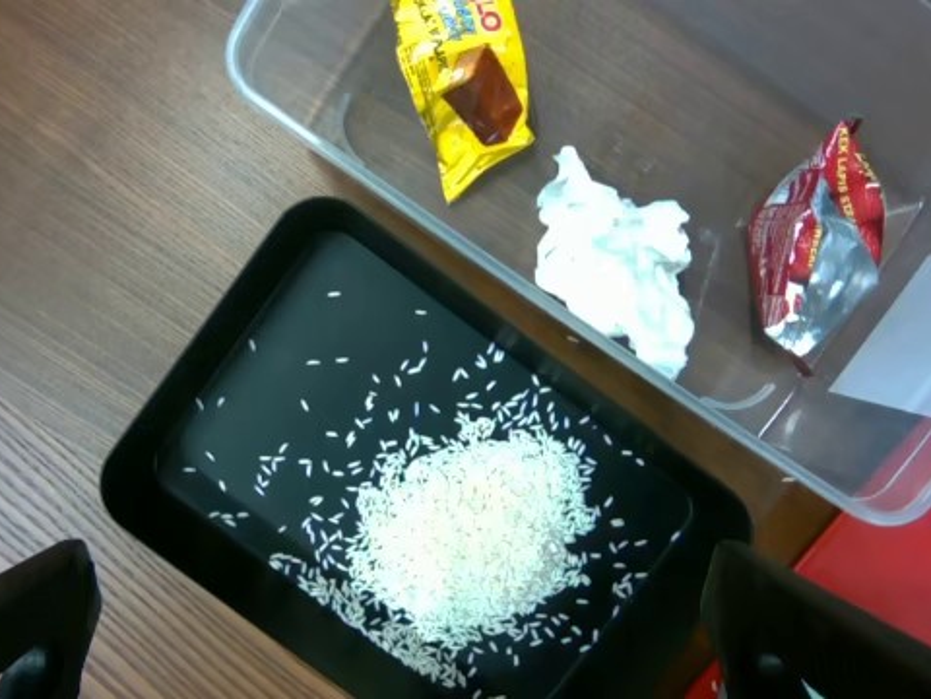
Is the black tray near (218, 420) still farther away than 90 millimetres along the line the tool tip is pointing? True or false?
True.
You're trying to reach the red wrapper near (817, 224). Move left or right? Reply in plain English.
In the photo, the red wrapper near (817, 224) is found to the right of the gripper.
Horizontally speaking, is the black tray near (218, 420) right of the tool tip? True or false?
False.
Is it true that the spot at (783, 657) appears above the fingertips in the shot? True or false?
False.
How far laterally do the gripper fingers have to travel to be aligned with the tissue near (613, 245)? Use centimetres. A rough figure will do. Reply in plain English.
Lining my fingers up with the tissue near (613, 245) takes a sideways move of 10 centimetres to the right.
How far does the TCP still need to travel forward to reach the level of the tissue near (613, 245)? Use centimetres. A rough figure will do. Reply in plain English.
The tissue near (613, 245) lies ahead of the gripper tips, along the gripper axis, by 22 centimetres.
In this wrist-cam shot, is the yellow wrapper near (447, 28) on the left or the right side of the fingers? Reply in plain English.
To line up with the yellow wrapper near (447, 28), the gripper must shift right.
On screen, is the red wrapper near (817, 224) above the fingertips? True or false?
True.
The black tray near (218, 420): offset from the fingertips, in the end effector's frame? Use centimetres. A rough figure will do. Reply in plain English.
The fingertips will meet the black tray near (218, 420) after a gripper-frame move of 10 centimetres to the left, 11 centimetres down and 21 centimetres forward.
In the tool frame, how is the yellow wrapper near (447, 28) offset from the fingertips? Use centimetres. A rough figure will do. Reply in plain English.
The fingertips will meet the yellow wrapper near (447, 28) after a gripper-frame move of 2 centimetres to the right, 8 centimetres up and 23 centimetres forward.
